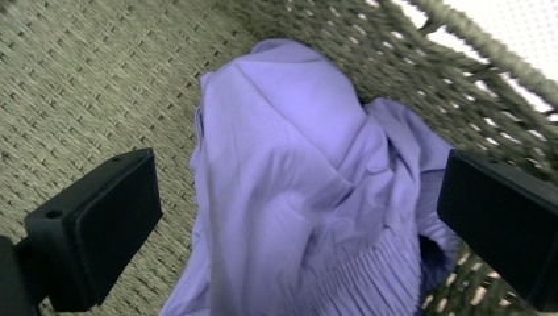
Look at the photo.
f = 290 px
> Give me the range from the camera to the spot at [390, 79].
around 14.2 centimetres
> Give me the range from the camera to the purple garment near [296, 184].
around 12.1 centimetres
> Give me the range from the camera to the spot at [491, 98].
around 10.7 centimetres
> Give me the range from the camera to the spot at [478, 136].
around 12.9 centimetres
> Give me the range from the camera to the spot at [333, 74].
around 15.5 centimetres
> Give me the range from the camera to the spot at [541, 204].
around 6.2 centimetres
